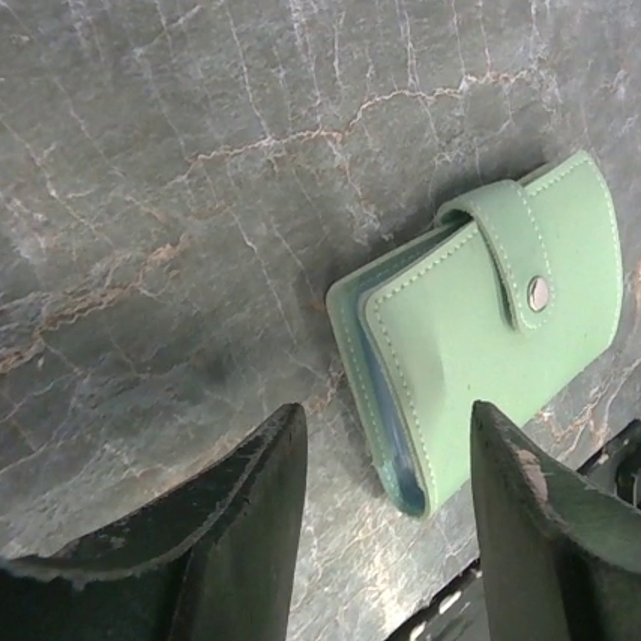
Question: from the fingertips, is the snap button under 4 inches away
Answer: yes

